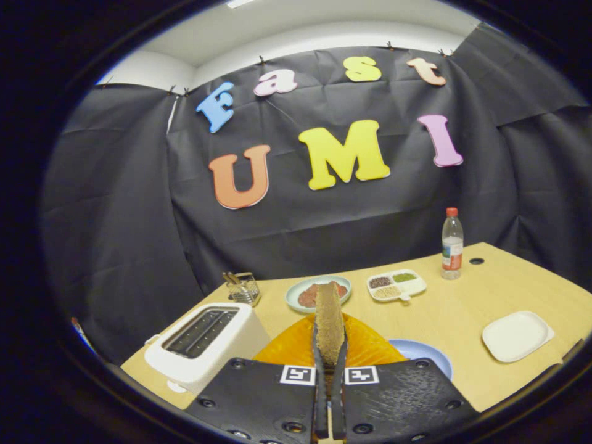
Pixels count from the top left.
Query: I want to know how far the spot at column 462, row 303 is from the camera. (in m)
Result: ~0.293 m
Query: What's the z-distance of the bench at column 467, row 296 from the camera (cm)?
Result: ~30.9 cm
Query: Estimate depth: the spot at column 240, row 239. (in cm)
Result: ~93.1 cm
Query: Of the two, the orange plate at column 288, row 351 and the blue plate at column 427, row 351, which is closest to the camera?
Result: the orange plate
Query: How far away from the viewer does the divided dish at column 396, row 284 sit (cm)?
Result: ~48.2 cm
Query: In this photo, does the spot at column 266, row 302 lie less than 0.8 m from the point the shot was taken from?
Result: yes
